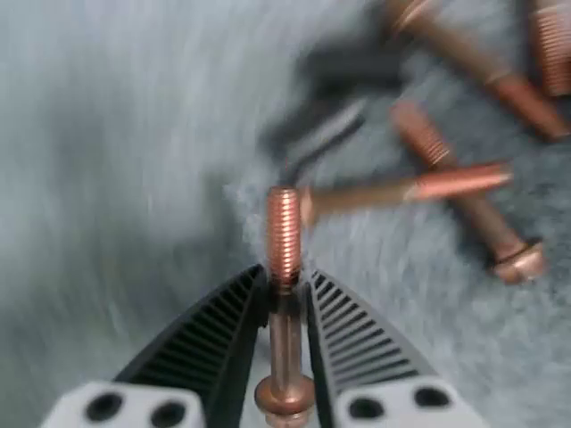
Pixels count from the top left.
Operator: Camera-to-copper bolt at (284,234) range?
Robot: 11.8cm
Operator: Between the surface at (410,86) and the copper bolt at (284,234), what's the distance?
Robot: 7.8cm
Operator: Between the surface at (521,30) and the surface at (359,380), which is at greater depth?
Robot: The surface at (521,30)
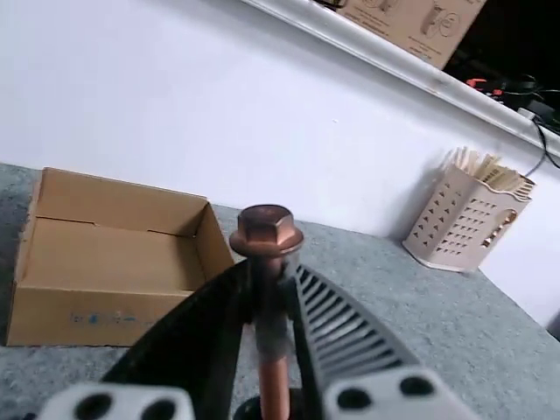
Operator: Camera-to-bolt at (268,231) range?
Robot: 10.4cm
Operator: Between the holder at (464,219) and the surface at (404,282), what's the distance?
Robot: 15.2cm
Operator: Between the surface at (404,282) and the surface at (321,66), which is at greater depth?
Robot: The surface at (404,282)
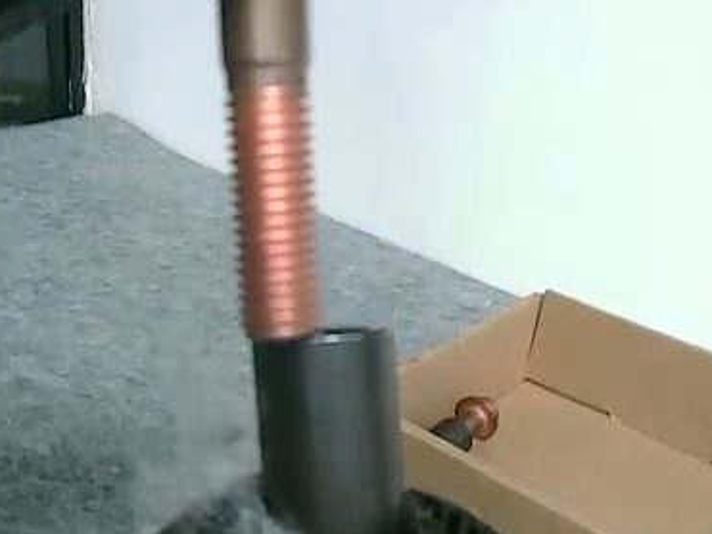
Operator: Camera-to-surface at (125,91) range?
Robot: 73.3cm
Operator: Between the surface at (540,529) and the dark grey sleeve at (327,456), what's the distance?
Robot: 18.1cm
Operator: Between the surface at (133,25) and the dark grey sleeve at (327,456), which is at greater depth?
Robot: The surface at (133,25)
